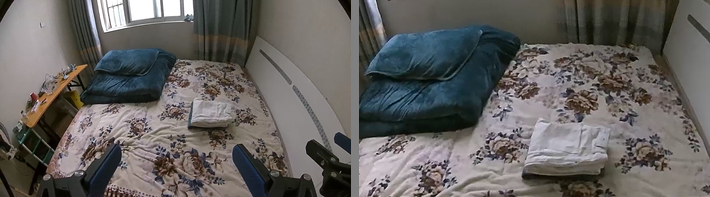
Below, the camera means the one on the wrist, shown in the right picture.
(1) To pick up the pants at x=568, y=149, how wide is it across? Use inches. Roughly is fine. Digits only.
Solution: 11
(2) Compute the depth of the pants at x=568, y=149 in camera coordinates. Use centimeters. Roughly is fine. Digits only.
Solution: 90
